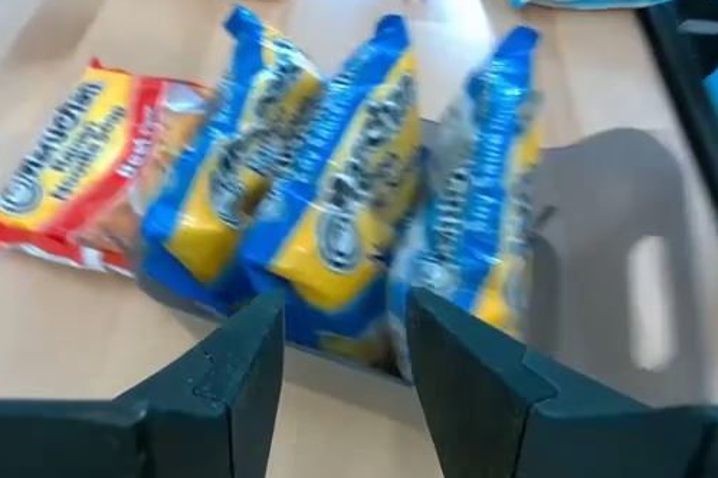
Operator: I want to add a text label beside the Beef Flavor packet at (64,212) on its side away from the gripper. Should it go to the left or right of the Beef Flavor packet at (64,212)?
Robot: Left.
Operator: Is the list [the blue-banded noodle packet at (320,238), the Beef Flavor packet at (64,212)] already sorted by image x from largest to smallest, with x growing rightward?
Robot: Yes.
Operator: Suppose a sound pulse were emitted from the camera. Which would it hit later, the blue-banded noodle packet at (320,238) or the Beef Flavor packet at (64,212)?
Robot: The Beef Flavor packet.
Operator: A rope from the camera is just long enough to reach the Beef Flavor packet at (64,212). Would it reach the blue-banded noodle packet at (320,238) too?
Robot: Yes.
